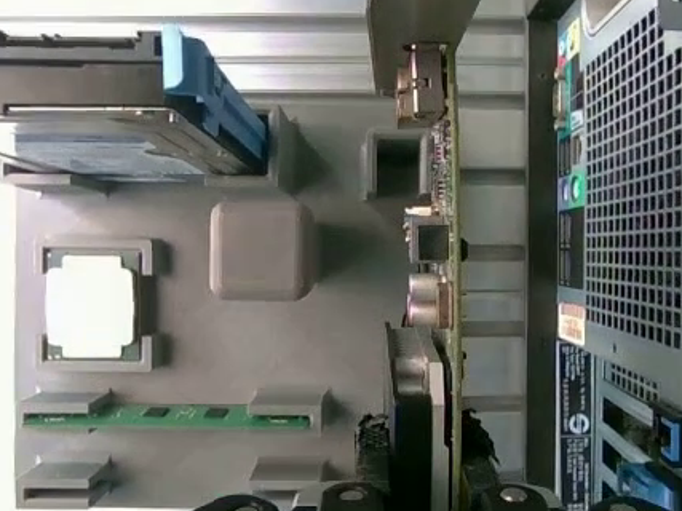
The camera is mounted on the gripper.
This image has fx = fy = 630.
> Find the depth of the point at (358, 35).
Somewhere near 33.0 centimetres.
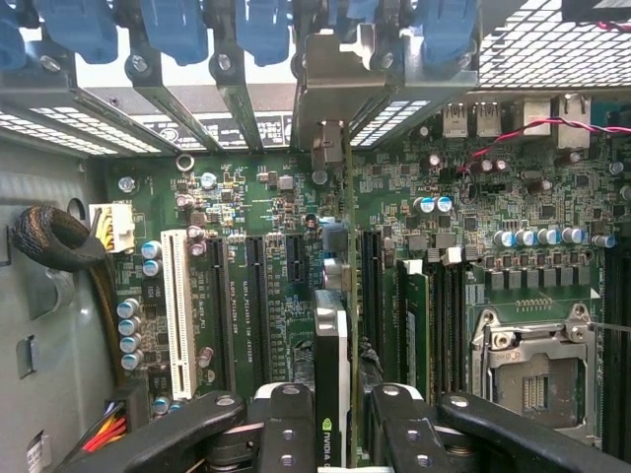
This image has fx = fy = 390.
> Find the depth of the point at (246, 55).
Somewhere near 9.4 centimetres.
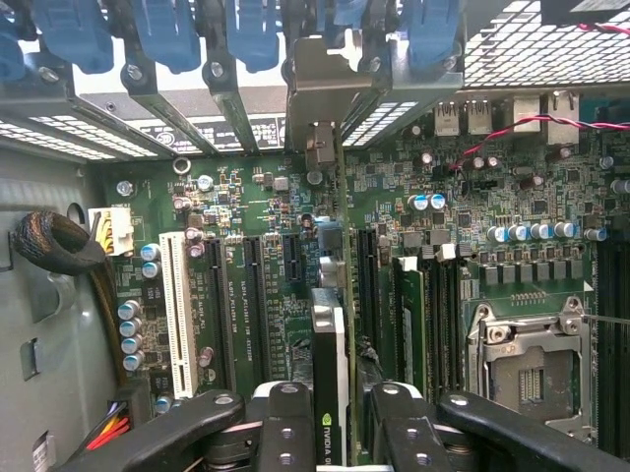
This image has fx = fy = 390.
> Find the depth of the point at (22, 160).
Somewhere near 14.9 centimetres.
